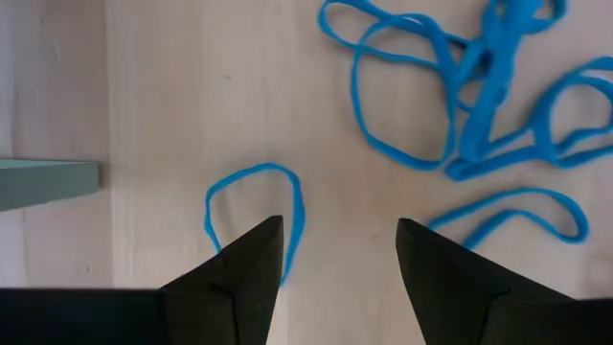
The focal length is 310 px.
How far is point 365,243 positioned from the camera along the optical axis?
0.159 m

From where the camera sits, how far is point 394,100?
14.9 cm

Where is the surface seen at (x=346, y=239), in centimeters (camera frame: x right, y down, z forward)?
(1.9, 3.3, 16.0)

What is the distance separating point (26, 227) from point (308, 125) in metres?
0.162

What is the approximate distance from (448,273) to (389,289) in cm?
9.8

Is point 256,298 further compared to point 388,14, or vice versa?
point 388,14

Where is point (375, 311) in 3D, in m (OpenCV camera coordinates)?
(0.036, 0.073, 0.165)

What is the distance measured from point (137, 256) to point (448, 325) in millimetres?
156

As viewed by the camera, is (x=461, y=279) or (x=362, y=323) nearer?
(x=461, y=279)

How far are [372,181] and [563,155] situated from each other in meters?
0.093

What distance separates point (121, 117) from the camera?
6.12 inches

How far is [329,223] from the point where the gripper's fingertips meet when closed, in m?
0.050

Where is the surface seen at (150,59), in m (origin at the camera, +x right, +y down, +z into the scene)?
(-0.078, -0.056, 0.151)

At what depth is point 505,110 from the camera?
147mm

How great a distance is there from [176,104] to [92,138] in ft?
0.159

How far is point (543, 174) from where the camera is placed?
0.150 metres

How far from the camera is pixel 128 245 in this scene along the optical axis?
16.5cm

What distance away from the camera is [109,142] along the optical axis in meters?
0.158

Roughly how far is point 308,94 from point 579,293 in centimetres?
17.2

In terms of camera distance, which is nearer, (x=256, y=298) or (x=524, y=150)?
(x=256, y=298)

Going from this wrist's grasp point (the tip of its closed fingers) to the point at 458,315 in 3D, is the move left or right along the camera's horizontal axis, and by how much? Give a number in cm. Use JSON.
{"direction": "right", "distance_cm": 2.3}

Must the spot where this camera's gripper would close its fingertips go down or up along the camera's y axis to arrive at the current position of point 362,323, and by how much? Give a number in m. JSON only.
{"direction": "down", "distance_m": 0.061}

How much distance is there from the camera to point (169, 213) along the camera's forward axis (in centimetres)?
16.2

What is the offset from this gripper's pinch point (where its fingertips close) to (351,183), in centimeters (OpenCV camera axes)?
(1.1, -1.5, 4.6)

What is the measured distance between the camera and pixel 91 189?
15.3 cm
